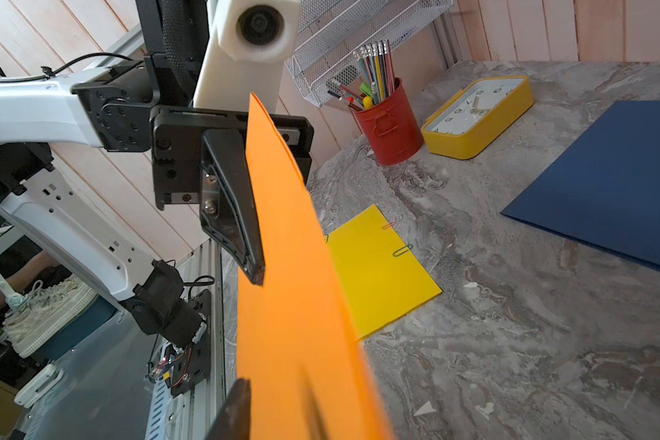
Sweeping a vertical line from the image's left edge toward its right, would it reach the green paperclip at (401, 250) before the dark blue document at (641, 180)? Yes.
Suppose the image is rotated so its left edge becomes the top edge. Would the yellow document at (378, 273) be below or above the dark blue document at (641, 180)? Above.
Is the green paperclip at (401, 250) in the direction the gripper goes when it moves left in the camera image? No.
